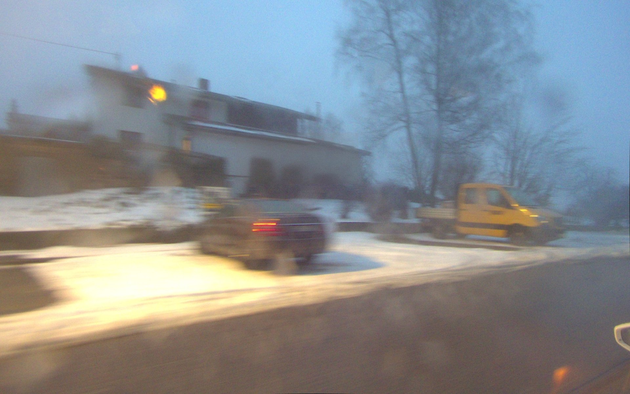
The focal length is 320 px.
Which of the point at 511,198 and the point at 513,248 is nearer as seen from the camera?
the point at 513,248

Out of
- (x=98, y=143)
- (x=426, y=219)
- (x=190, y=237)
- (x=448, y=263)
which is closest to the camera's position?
(x=448, y=263)

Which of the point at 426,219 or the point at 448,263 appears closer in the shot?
the point at 448,263

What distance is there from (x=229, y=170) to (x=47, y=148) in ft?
34.1

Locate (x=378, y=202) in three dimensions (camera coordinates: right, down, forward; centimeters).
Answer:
(287, 13, 1511)

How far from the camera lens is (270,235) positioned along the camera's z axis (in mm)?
6034

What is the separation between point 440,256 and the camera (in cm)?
786

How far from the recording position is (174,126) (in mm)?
22932

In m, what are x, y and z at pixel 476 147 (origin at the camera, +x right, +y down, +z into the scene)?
(8.05, -2.52, 16.37)

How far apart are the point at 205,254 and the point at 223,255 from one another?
50 centimetres

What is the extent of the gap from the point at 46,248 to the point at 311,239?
24.4ft

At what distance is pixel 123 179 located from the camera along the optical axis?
513 inches

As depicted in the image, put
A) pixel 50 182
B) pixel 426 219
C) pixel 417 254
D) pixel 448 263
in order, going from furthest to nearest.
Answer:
1. pixel 426 219
2. pixel 50 182
3. pixel 417 254
4. pixel 448 263

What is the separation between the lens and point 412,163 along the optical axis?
921 inches

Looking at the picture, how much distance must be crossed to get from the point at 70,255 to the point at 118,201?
4111mm

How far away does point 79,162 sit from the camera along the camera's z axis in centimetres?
1217

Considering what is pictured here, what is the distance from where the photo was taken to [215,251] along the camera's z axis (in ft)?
29.9

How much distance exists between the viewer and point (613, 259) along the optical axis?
8614 mm

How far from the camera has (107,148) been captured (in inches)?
504

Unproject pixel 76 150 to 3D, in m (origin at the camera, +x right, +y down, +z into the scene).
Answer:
(-9.06, -1.75, 12.15)

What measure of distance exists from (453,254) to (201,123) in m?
16.7

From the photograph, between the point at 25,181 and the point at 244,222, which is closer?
the point at 244,222

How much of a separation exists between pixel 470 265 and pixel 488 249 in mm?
2524
